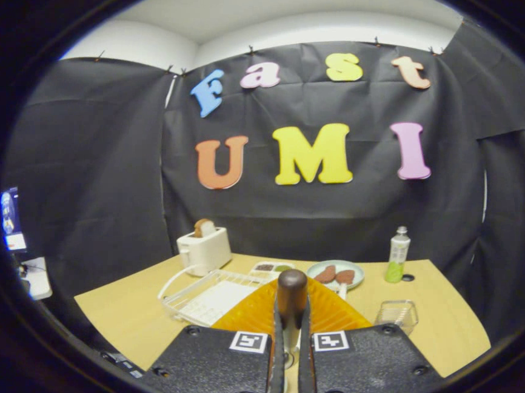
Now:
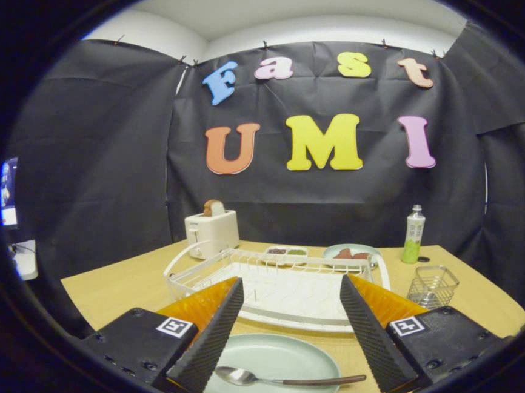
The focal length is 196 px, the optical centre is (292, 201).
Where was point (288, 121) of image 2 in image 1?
[275, 133]
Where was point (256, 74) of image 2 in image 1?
[242, 83]
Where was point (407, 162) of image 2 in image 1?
[399, 174]
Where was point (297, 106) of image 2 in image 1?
[285, 117]
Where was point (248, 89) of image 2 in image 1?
[236, 99]
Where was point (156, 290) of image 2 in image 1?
[155, 307]
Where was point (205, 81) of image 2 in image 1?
[193, 92]
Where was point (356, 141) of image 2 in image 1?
[345, 152]
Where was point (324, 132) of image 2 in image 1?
[311, 144]
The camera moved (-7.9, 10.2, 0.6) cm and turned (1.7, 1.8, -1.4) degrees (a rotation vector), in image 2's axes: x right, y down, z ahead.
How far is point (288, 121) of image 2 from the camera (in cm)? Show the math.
Match in image 1: (275, 133)
Lens distortion: too large to triangulate
Depth by eye ≈ 89.4 cm
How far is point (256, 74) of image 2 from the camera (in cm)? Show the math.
Match in image 1: (242, 83)
Lens distortion: too large to triangulate
Depth by eye ≈ 88.6 cm
